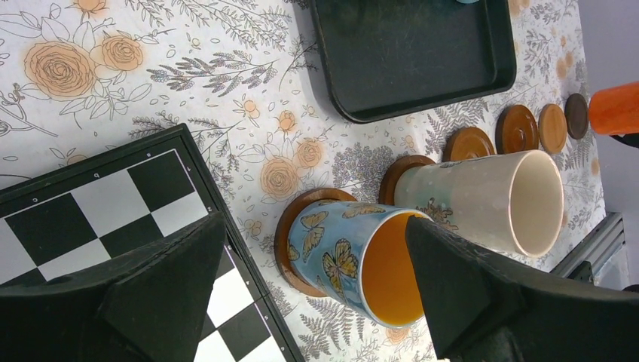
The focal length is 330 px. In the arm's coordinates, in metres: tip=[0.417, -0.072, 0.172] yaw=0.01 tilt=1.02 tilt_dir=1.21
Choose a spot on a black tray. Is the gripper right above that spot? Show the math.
Black tray: at (418, 54)
Going straight down, the gripper lands at: (226, 213)
Offset right in the picture ≈ 0.233 m
Offset up in the picture ≈ 0.195 m
Picture right, in the arm's axes = (cos(yaw), sin(yaw)) = (cos(0.01), sin(0.01)) = (1.000, 0.010)
Picture up, in the arm's axes = (-sin(yaw), cos(yaw)) = (-0.010, 1.000)
Move = offset right * picture right + offset up * picture up = 0.233 * (1.000, 0.010) + 0.195 * (-0.010, 1.000) = (0.231, 0.197) m
Goal = tip + move = (0.417, -0.072) + (0.231, 0.197) = (0.648, 0.125) m
Length of the move = sqrt(0.231^2 + 0.197^2) = 0.304 m
Lined up (within 0.02 m)? 0.304 >= 0.02, so no
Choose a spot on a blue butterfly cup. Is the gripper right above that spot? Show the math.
Blue butterfly cup: at (349, 258)
Going straight down, the gripper lands at: (226, 213)
Offset right in the picture ≈ 0.053 m
Offset up in the picture ≈ -0.028 m
Picture right, in the arm's axes = (cos(yaw), sin(yaw)) = (cos(0.01), sin(0.01)) = (1.000, 0.010)
Picture up, in the arm's axes = (-sin(yaw), cos(yaw)) = (-0.010, 1.000)
Move = offset right * picture right + offset up * picture up = 0.053 * (1.000, 0.010) + (-0.028) * (-0.010, 1.000) = (0.053, -0.027) m
Goal = tip + move = (0.417, -0.072) + (0.053, -0.027) = (0.470, -0.099) m
Length of the move = sqrt(0.053^2 + (-0.027)^2) = 0.059 m
Lined up (within 0.02 m)? 0.059 >= 0.02, so no
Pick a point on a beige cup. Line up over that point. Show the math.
Beige cup: at (491, 196)
Going straight down, the gripper lands at: (226, 213)
Offset right in the picture ≈ 0.181 m
Offset up in the picture ≈ 0.015 m
Picture right, in the arm's axes = (cos(yaw), sin(yaw)) = (cos(0.01), sin(0.01)) = (1.000, 0.010)
Picture up, in the arm's axes = (-sin(yaw), cos(yaw)) = (-0.010, 1.000)
Move = offset right * picture right + offset up * picture up = 0.181 * (1.000, 0.010) + 0.015 * (-0.010, 1.000) = (0.181, 0.017) m
Goal = tip + move = (0.417, -0.072) + (0.181, 0.017) = (0.598, -0.055) m
Length of the move = sqrt(0.181^2 + 0.017^2) = 0.182 m
Lined up before moving (within 0.02 m)? 0.182 >= 0.02, so no
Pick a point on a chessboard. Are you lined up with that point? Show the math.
Chessboard: at (90, 211)
Going straight down, the gripper lands at: (226, 213)
Offset right in the picture ≈ -0.097 m
Offset up in the picture ≈ 0.003 m
Picture right, in the arm's axes = (cos(yaw), sin(yaw)) = (cos(0.01), sin(0.01)) = (1.000, 0.010)
Picture up, in the arm's axes = (-sin(yaw), cos(yaw)) = (-0.010, 1.000)
Move = offset right * picture right + offset up * picture up = -0.097 * (1.000, 0.010) + 0.003 * (-0.010, 1.000) = (-0.097, 0.002) m
Goal = tip + move = (0.417, -0.072) + (-0.097, 0.002) = (0.320, -0.070) m
Length of the move = sqrt((-0.097)^2 + 0.002^2) = 0.097 m
Lined up (within 0.02 m)? 0.097 >= 0.02, so no
